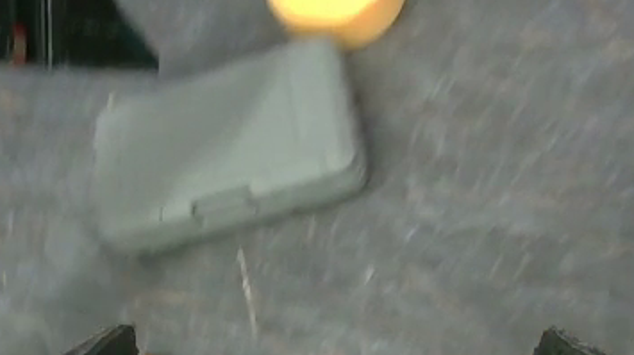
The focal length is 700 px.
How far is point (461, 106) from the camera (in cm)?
51.0
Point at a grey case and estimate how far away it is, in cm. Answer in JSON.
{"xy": [247, 141], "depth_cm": 49.0}
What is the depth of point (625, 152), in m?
0.464
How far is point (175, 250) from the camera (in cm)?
53.3
